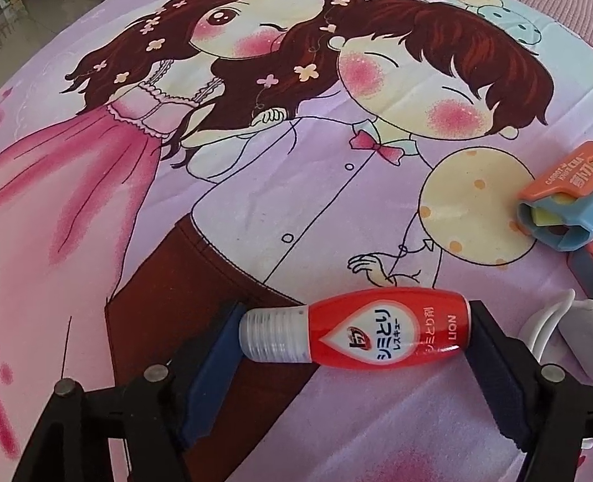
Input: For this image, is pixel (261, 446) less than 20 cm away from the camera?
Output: Yes.
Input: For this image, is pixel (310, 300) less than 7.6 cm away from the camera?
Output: No.
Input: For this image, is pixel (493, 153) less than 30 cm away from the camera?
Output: Yes.
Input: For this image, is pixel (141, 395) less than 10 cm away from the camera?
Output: Yes.
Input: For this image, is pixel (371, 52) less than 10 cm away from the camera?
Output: No.
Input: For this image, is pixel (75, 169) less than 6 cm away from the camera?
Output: No.
